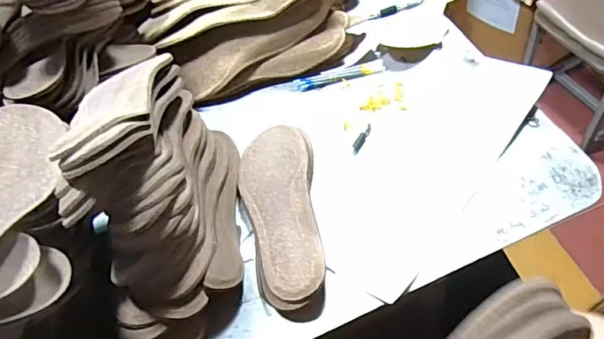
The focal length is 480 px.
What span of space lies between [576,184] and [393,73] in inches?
11.78

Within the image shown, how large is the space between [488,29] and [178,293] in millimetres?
1058

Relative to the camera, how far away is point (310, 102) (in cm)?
67.7

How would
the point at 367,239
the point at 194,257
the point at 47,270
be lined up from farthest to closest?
1. the point at 367,239
2. the point at 194,257
3. the point at 47,270

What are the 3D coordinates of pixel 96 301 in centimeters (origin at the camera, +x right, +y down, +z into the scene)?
(-18.9, 12.4, 47.1)

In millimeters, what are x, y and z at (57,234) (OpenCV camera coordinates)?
(-201, 55, 425)

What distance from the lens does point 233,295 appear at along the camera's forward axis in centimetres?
52.0

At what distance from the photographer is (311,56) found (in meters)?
0.70

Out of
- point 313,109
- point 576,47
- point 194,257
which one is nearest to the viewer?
point 194,257

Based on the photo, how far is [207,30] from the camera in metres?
0.67

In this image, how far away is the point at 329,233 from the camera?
54.2 cm

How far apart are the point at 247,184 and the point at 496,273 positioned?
0.47 m

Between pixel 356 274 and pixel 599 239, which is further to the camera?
pixel 599 239

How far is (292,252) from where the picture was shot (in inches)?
19.85

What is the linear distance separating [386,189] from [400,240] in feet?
0.24

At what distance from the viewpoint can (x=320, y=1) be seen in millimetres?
673

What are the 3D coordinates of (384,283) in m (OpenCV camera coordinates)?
(0.089, 0.122, 0.499)

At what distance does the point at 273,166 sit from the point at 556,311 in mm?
374

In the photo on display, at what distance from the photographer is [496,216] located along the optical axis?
52.5cm

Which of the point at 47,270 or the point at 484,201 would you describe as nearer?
the point at 47,270

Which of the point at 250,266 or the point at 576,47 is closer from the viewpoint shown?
the point at 250,266

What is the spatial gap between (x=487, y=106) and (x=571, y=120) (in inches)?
27.85

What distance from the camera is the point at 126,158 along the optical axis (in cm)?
42.5
